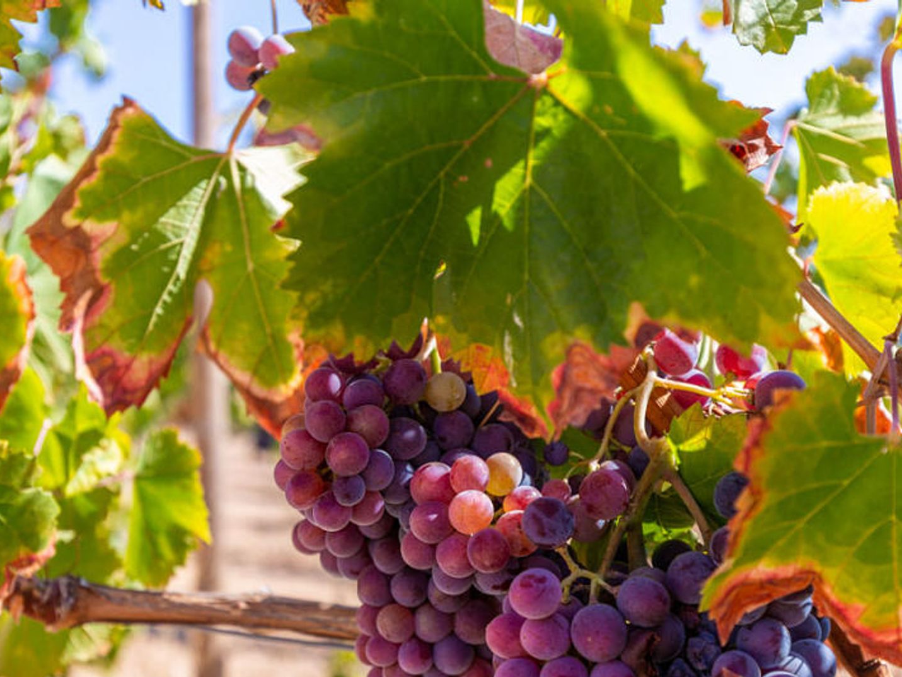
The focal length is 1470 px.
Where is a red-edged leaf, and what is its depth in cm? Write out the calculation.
Position in the image: (166, 260)
Edges: (101, 138), (270, 398)
Span in pixels = √((270 - 101)² + (398 - 138)²) = 310 px
Real span ≈ 11.2 cm
Distance from the camera = focal length · real span / span in pixels = 1470 · 11.2 / 310 = 53.1 cm
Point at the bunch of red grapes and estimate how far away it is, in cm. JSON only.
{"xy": [527, 590], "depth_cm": 43.1}
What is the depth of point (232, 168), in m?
0.553
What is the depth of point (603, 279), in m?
0.416
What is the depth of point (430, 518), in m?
0.458
